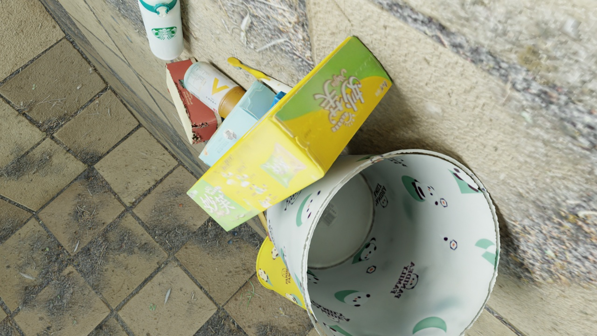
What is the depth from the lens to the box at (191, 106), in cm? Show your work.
Opposite edges: (177, 61), (208, 140)
True size parallel to the image plane ≈ 17.8 cm
Apparent size = √((208 - 177)² + (140 - 61)²) = 85 px
Focal length ≈ 430 px
Distance = focal length × true size / apparent size = 430 × 17.8 / 85 = 90.0 cm
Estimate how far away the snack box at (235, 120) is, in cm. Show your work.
Opposite edges: (268, 87), (207, 164)
True size parallel to the image plane ≈ 16.9 cm
Apparent size = √((268 - 207)² + (164 - 87)²) = 98 px
Distance = focal length × true size / apparent size = 430 × 16.9 / 98 = 74.2 cm
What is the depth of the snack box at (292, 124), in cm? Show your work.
Opposite edges: (216, 221), (379, 62)
True size parallel to the image plane ≈ 24.8 cm
Apparent size = √((379 - 216)² + (221 - 62)²) = 228 px
Distance = focal length × true size / apparent size = 430 × 24.8 / 228 = 46.8 cm
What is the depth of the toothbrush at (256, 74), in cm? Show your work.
Opposite edges: (227, 60), (288, 92)
True size parallel to the image plane ≈ 10.9 cm
Apparent size = √((288 - 227)² + (92 - 60)²) = 69 px
Distance = focal length × true size / apparent size = 430 × 10.9 / 69 = 67.9 cm
